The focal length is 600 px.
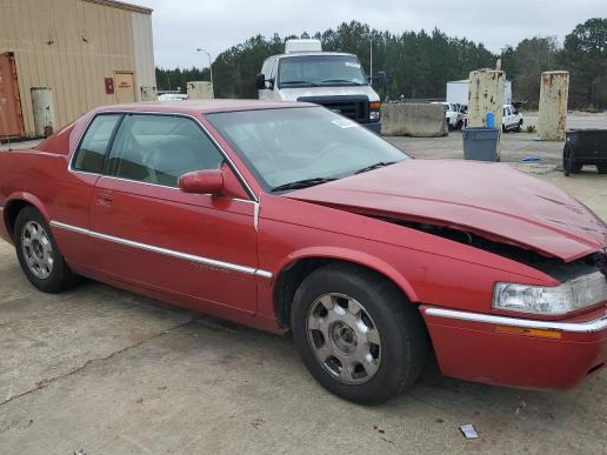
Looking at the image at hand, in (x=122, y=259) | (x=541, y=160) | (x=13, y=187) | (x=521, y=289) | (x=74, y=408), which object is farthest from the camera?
(x=541, y=160)

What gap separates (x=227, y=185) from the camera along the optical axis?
338cm

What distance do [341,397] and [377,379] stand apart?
29cm

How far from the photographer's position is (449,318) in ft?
8.67

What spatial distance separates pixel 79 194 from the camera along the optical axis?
14.1 feet

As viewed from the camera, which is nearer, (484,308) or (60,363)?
(484,308)

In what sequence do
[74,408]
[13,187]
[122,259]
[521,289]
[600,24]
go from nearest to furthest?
1. [521,289]
2. [74,408]
3. [122,259]
4. [13,187]
5. [600,24]

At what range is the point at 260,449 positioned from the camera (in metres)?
2.70

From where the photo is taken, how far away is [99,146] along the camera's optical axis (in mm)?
4315

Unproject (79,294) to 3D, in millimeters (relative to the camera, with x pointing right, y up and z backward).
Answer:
(-1787, -536, -4806)

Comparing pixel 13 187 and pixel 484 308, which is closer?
pixel 484 308

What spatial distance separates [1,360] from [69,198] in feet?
4.08

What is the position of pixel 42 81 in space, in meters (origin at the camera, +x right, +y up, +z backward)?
(-8.76, 4.90, -20.48)

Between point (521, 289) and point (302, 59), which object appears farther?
point (302, 59)

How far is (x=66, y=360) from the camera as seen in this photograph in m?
3.65

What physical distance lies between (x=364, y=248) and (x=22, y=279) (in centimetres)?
366

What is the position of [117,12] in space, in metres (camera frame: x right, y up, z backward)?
(-7.06, 8.15, -23.09)

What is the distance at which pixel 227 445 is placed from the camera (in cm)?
274

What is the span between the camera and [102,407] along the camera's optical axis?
3102 millimetres

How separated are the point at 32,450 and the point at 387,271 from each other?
183 cm

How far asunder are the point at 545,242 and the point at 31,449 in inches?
98.9

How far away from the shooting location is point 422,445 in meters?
2.71

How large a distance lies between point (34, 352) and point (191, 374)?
3.60 feet
